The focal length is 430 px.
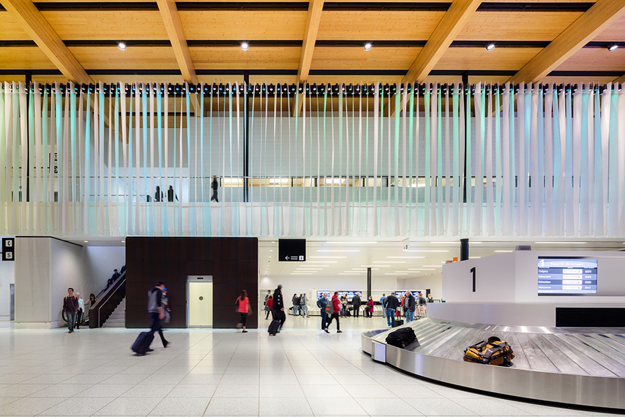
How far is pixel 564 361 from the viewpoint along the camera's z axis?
5.79 meters

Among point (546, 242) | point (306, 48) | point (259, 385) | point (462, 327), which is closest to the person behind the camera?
point (259, 385)

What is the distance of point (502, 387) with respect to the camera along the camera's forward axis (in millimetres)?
5770

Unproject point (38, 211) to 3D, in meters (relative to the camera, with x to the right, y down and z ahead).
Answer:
(-8.34, 0.09, 13.16)

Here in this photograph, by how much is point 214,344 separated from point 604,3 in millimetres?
14167

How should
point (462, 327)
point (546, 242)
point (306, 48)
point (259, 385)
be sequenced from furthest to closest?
1. point (546, 242)
2. point (306, 48)
3. point (462, 327)
4. point (259, 385)

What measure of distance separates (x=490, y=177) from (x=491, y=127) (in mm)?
1674

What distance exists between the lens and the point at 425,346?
296 inches

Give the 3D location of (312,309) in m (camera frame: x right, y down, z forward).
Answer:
(0.02, 7.44, 31.80)

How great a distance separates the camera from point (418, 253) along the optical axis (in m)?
21.8

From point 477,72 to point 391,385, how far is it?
1321cm

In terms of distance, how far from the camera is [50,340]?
491 inches

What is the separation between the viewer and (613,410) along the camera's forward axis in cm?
518

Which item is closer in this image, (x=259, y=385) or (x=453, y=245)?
(x=259, y=385)

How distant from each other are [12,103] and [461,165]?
14344 mm

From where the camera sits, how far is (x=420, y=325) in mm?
9719

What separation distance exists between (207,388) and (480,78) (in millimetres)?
15038

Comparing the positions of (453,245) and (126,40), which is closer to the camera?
(126,40)

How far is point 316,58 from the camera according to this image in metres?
15.1

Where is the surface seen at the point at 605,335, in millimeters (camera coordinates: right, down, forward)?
(4500, 1958, 6648)

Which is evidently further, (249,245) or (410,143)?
(249,245)

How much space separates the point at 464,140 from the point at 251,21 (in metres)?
7.63

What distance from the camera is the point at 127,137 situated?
1756cm
